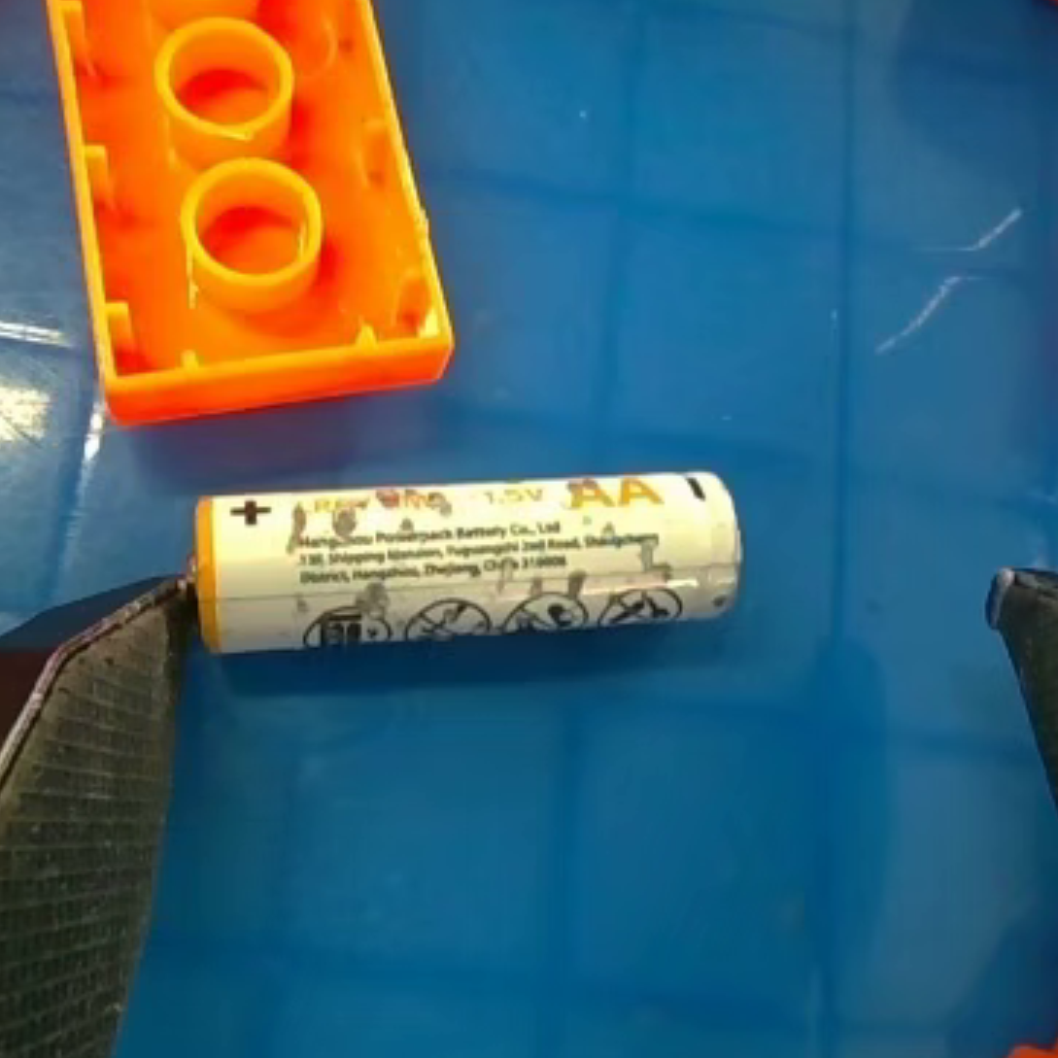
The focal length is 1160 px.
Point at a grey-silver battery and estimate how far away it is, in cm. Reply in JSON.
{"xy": [473, 563], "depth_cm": 9.9}
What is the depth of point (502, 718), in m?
0.109
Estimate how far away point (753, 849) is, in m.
0.109
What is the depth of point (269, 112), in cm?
10.8
